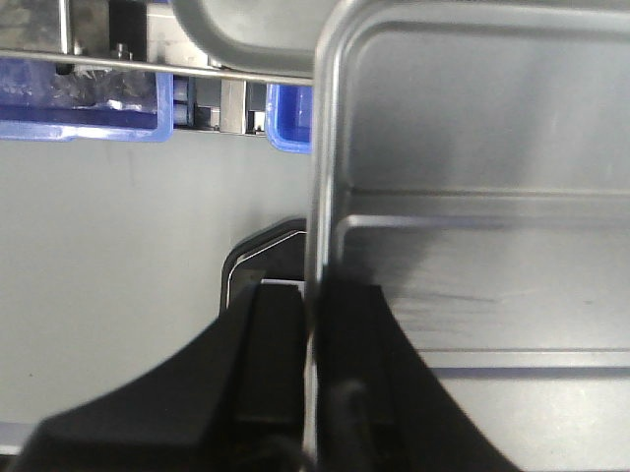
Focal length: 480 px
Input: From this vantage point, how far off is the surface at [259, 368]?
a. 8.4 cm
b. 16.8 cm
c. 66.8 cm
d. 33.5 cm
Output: a
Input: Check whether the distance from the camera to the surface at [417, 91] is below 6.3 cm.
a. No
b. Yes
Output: a
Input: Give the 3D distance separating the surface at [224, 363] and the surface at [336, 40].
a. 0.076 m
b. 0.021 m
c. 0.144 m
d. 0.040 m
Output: a
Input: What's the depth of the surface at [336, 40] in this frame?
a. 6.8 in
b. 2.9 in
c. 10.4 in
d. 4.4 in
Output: d
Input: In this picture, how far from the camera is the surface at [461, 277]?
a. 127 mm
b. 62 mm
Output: a
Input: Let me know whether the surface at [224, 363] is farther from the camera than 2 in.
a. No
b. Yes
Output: b
